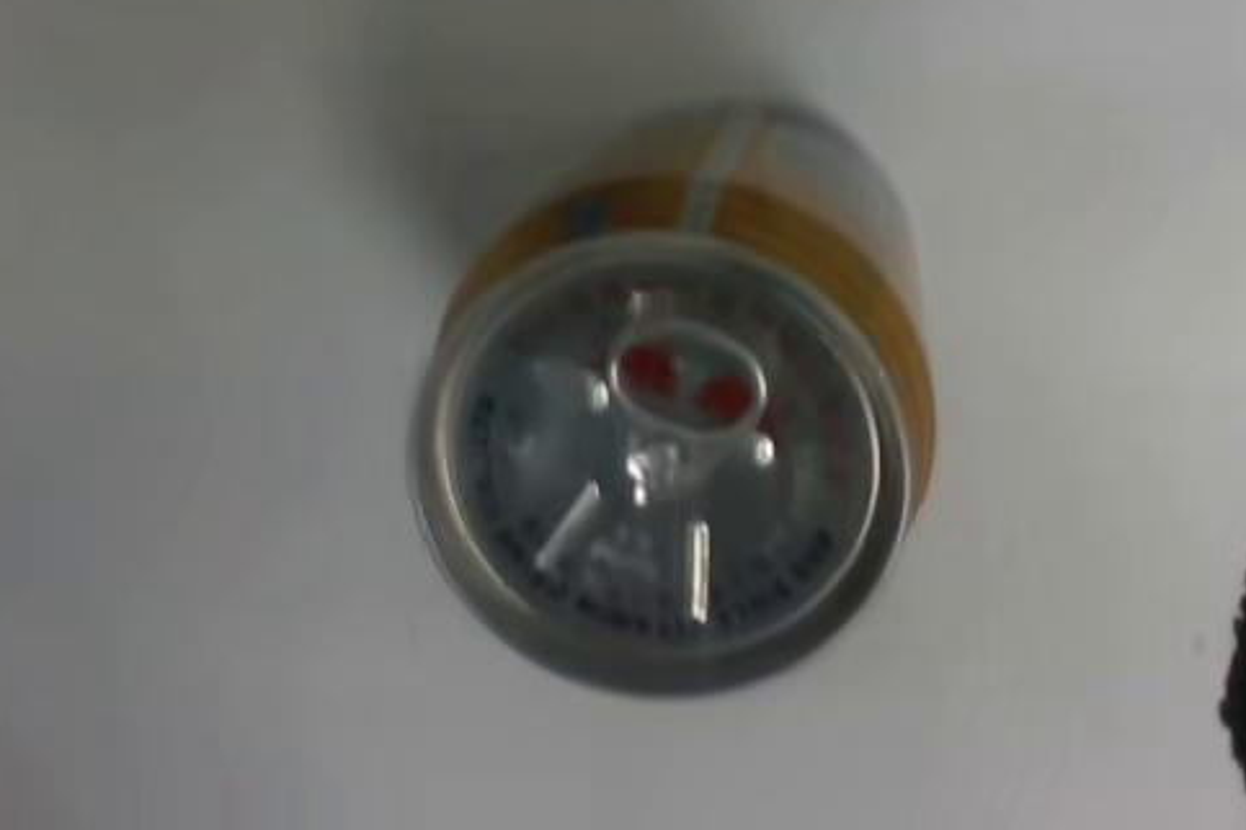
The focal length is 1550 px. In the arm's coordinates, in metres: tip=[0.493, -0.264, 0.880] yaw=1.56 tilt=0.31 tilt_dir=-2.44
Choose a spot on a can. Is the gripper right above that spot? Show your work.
Can: at (666, 408)
Going straight down, the gripper lands at: (738, 394)
Error right in the picture ≈ -0.009 m
Error up in the picture ≈ -0.002 m
Picture right, in the arm's axes = (cos(yaw), sin(yaw)) = (cos(1.56), sin(1.56)) = (0.011, 1.000)
Picture up, in the arm's axes = (-sin(yaw), cos(yaw)) = (-1.000, 0.011)
Move = error right * picture right + error up * picture up = -0.009 * (0.011, 1.000) + (-0.002) * (-1.000, 0.011) = (0.002, -0.009) m
Goal = tip + move = (0.493, -0.264) + (0.002, -0.009) = (0.495, -0.273) m
Distance to move = sqrt(0.002^2 + (-0.009)^2) = 0.009 m
Lined up (within 0.02 m)? 0.009 < 0.02, so yes
